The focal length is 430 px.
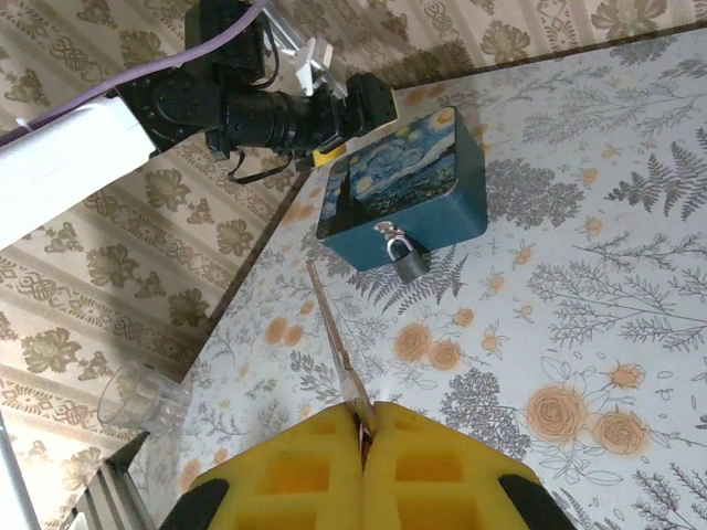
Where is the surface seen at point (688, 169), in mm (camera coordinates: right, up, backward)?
(268, 77, -344)

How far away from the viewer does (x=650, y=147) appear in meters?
0.375

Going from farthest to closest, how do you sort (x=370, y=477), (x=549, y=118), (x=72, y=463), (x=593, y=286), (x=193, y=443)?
(x=72, y=463), (x=193, y=443), (x=549, y=118), (x=593, y=286), (x=370, y=477)

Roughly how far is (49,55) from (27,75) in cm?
3.8

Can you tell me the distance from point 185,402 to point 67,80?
464 mm

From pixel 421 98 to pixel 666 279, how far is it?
0.445 m

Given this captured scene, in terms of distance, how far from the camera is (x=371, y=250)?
481mm

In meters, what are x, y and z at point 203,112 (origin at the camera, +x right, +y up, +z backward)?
(-0.129, 0.129, -0.362)

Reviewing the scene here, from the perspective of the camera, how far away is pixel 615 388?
0.296 meters

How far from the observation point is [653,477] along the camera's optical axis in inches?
10.20

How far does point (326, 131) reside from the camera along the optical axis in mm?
456

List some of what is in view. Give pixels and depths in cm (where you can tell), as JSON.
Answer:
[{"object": "padlock", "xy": [409, 260], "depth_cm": 44.9}, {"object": "box", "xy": [409, 182], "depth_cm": 43.3}, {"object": "key", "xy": [337, 342]}]

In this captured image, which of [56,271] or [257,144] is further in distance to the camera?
[56,271]

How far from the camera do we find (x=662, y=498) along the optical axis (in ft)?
0.828

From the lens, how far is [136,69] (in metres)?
0.332

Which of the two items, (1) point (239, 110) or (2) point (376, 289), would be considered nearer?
(1) point (239, 110)

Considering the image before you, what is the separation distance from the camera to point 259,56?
1.316ft

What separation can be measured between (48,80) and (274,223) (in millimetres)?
387
